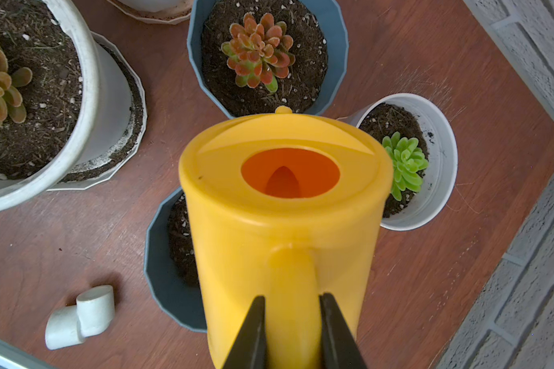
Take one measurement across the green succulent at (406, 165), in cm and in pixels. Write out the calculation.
Physical span: about 5.4 cm
Endpoints: (402, 137), (411, 190)
Apparent span = sqrt((411 - 402)^2 + (190 - 137)^2) = 54 px
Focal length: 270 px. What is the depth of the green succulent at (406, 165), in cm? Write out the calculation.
Depth = focal length * physical span / apparent span = 270 * 5.4 / 54 = 27.0 cm
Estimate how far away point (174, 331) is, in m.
0.35
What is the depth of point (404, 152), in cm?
28.0
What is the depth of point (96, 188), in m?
0.32
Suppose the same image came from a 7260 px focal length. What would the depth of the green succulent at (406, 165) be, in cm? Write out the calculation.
Depth = focal length * physical span / apparent span = 7260 * 5.4 / 54 = 726.0 cm
